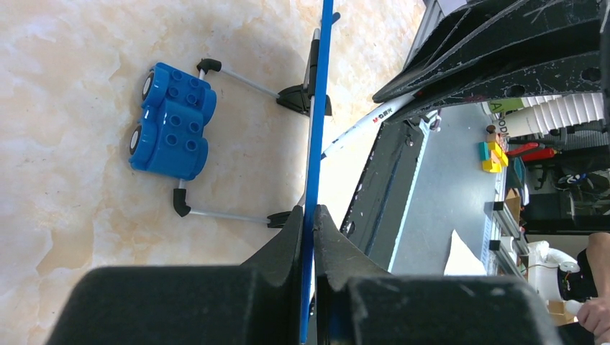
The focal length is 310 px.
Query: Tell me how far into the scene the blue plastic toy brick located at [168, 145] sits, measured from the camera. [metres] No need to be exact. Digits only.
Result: 0.24
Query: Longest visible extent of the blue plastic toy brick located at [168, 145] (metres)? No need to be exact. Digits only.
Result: 0.09
